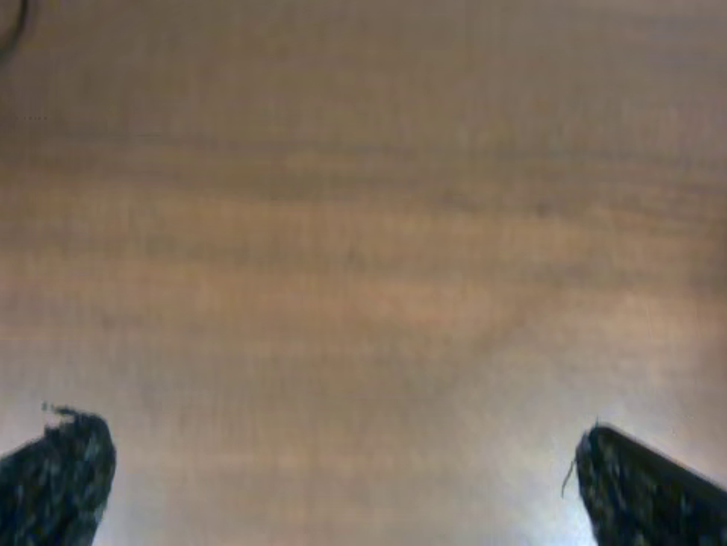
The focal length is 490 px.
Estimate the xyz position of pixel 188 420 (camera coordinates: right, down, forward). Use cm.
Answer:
(-10.8, 9.1, 30.1)

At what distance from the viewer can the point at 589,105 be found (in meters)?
0.36

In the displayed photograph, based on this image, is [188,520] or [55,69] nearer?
[188,520]

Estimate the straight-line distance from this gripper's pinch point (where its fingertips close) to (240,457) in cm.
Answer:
23.2

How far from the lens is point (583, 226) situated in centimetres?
34.6

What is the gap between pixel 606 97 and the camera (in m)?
0.37

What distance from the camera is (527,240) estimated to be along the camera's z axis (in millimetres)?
341

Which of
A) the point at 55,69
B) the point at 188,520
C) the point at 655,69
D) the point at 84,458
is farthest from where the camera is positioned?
the point at 655,69

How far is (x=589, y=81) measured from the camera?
0.37 meters

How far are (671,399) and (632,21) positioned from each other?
0.930ft

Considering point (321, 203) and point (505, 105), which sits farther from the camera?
point (505, 105)

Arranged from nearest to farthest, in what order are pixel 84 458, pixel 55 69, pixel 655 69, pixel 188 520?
pixel 84 458
pixel 188 520
pixel 55 69
pixel 655 69

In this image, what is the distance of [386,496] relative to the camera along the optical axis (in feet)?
1.00

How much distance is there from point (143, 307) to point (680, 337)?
14.20 inches

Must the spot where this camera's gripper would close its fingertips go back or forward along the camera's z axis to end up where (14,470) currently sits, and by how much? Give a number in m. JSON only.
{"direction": "back", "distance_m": 0.027}

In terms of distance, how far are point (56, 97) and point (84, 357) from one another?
0.18m

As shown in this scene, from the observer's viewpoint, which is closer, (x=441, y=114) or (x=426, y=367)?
(x=426, y=367)

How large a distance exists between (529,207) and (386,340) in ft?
0.45

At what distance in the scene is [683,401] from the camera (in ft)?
1.09

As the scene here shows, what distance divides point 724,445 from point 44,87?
0.52 meters

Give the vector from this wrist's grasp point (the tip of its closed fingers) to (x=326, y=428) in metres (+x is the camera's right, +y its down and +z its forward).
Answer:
(-0.021, 0.063, 0.213)

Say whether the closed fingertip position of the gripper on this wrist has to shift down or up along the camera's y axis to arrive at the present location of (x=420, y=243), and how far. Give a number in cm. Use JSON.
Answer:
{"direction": "up", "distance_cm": 5.4}

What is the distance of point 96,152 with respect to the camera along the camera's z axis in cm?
32.4

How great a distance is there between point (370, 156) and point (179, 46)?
0.512 ft

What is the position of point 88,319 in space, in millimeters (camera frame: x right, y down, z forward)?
(-173, 29, 306)

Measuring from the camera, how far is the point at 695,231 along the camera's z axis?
35.4 centimetres

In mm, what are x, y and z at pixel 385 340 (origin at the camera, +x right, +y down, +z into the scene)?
(14, 44, 321)
